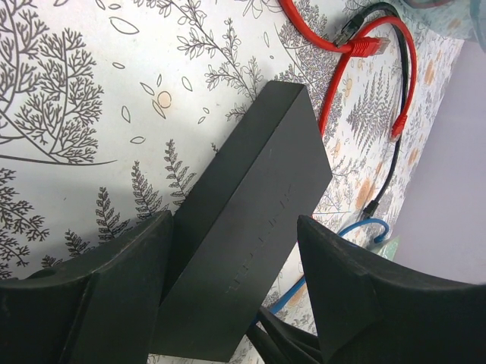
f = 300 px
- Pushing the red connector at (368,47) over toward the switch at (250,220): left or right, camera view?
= left
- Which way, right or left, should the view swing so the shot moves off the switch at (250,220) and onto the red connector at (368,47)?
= right
